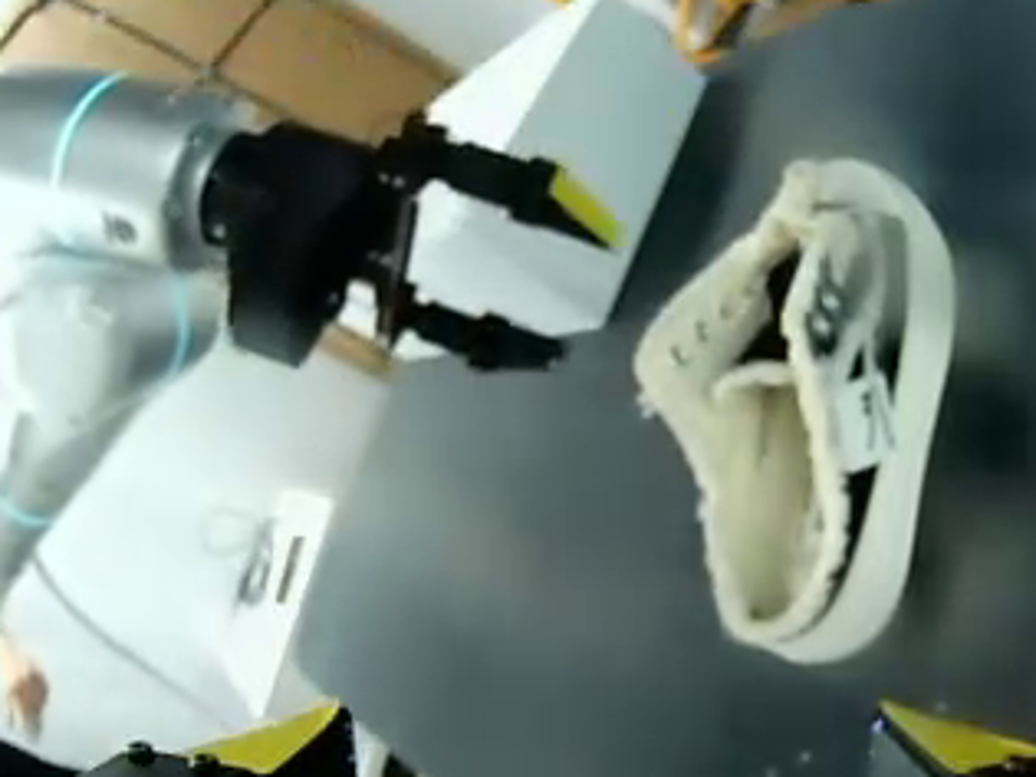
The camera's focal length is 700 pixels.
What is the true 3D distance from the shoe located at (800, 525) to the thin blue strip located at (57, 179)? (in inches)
Looks like 15.7 inches.
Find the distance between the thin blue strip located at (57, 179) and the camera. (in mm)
The depth is 237 millimeters.
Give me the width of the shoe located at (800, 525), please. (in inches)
5.3 inches or so.
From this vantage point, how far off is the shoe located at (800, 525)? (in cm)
Around 30.4 centimeters.
